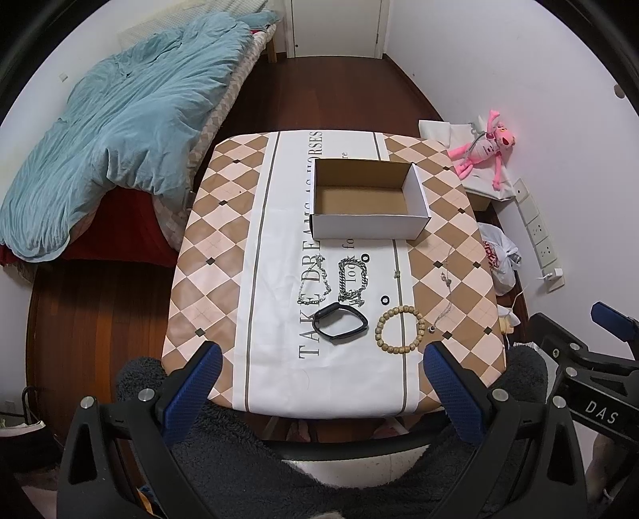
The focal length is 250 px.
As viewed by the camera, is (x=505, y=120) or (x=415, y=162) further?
(x=505, y=120)

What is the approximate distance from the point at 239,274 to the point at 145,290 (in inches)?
29.52

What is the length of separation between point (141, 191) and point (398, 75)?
219.2cm

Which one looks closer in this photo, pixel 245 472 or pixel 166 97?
pixel 245 472

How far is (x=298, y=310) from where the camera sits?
357 millimetres

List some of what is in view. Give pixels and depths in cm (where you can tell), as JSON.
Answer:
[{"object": "smooth black band", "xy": [340, 327]}, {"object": "thin fine necklace", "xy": [448, 282]}, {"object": "rumpled teal duvet", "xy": [132, 127]}, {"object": "checked tablecloth", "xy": [224, 223], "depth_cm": 41.4}, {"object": "round wooden bead bracelet", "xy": [399, 329]}, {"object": "open cardboard box", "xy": [369, 197], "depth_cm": 43.6}]

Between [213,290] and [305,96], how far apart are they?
1572 mm

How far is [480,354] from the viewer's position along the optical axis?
32.5 centimetres

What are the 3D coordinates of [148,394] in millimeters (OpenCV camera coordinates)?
(-62, 44, 64)

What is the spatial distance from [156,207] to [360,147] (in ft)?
1.620

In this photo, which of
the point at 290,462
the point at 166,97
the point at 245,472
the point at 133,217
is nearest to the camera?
the point at 245,472

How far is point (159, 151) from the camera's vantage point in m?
0.378

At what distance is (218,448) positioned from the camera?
24.2cm

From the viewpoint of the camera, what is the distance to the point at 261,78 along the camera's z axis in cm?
151.3

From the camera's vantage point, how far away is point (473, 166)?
0.829 metres

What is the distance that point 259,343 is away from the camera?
1.110 ft

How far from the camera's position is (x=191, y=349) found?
0.331 meters

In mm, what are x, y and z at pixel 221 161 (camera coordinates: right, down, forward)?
(-223, -249, 482)
